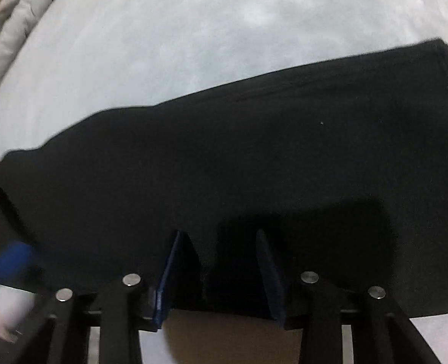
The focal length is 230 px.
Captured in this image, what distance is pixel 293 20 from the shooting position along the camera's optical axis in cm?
13.0

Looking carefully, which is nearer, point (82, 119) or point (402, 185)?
point (402, 185)

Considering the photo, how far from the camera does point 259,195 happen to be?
11.4 centimetres

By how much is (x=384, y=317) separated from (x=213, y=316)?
0.087 m

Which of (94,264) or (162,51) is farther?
(162,51)

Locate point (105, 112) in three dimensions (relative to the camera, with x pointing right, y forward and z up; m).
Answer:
(-0.100, 0.173, 0.058)

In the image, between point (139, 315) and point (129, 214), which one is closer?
point (139, 315)

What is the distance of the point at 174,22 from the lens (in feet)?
0.574

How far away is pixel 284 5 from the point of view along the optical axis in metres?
0.135

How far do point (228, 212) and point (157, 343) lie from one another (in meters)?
0.102

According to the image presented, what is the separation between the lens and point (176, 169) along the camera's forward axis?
0.443 ft

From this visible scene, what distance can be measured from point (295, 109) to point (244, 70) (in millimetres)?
46

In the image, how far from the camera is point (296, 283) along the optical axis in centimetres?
7.2

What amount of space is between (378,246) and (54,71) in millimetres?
446

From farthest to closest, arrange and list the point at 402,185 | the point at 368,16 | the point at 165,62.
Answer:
the point at 165,62, the point at 368,16, the point at 402,185

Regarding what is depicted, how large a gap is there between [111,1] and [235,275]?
16.50 inches

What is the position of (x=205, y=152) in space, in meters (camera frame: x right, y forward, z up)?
(-0.010, 0.129, 0.016)

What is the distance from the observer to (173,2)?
0.186 meters

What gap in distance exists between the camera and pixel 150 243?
5.24 inches

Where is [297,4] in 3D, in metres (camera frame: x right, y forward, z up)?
(0.055, 0.131, 0.131)

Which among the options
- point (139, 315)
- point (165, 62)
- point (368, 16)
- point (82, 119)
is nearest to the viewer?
point (139, 315)

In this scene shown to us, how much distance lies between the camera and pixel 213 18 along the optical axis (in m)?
0.158

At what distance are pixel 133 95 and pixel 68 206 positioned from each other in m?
0.108
